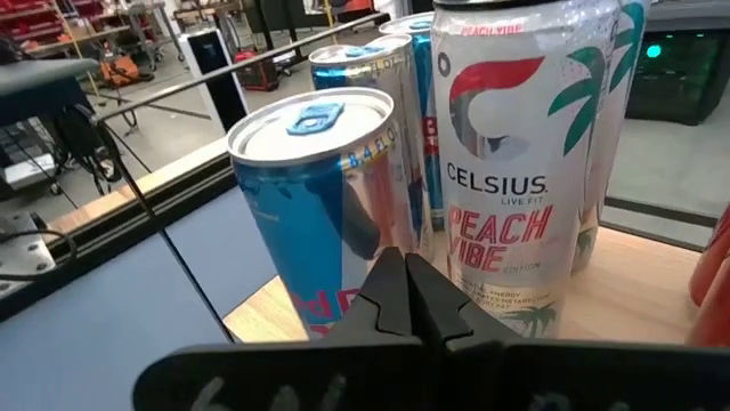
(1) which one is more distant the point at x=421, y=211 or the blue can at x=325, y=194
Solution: Comparing the blue can at x=325, y=194 and the point at x=421, y=211, the more distant object is the point at x=421, y=211.
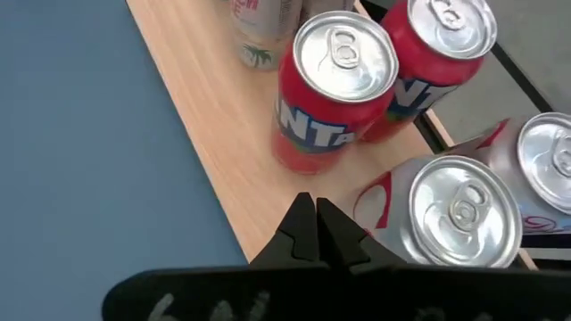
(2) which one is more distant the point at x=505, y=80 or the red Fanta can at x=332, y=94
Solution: Comparing the red Fanta can at x=332, y=94 and the point at x=505, y=80, the more distant object is the point at x=505, y=80.
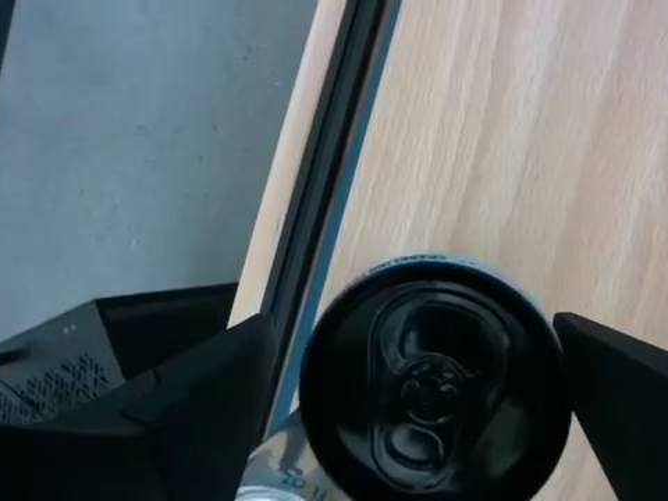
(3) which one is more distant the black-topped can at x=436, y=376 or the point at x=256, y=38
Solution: Comparing the point at x=256, y=38 and the black-topped can at x=436, y=376, the more distant object is the point at x=256, y=38.
